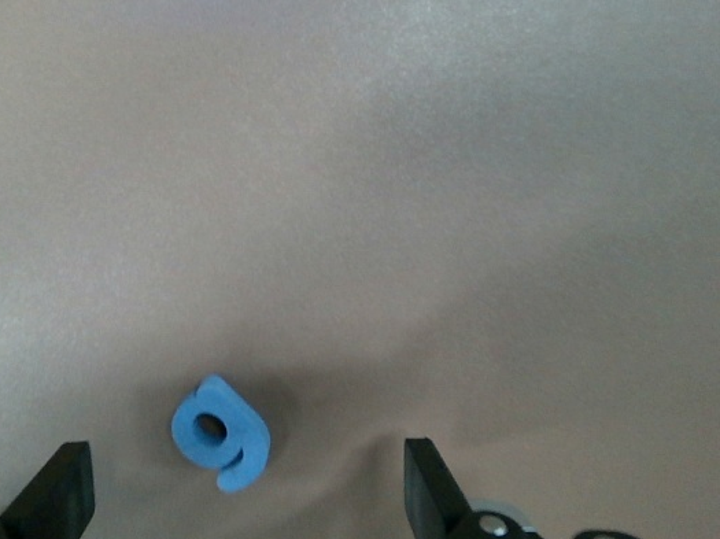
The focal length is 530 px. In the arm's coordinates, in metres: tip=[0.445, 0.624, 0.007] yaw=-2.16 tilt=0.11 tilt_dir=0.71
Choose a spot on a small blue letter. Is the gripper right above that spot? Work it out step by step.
Small blue letter: pixel (221, 432)
Going straight down, the gripper lands at: (249, 447)
Gap right in the image ≈ -0.010 m
Gap up in the image ≈ 0.002 m
Image right, in the arm's axes = (cos(yaw), sin(yaw)) = (cos(-2.16), sin(-2.16)) = (-0.556, -0.831)
Image up, in the arm's axes = (-sin(yaw), cos(yaw)) = (0.831, -0.556)
Move = gap right · image right + gap up · image up = -0.010 · (-0.556, -0.831) + 0.002 · (0.831, -0.556) = (0.007, 0.007) m
Goal = tip + move = (0.445, 0.624) + (0.007, 0.007) = (0.452, 0.631) m
Length of the move = √(0.007² + 0.007²) = 0.010 m
Lined up (within 0.02 m)? 0.010 < 0.02, so yes
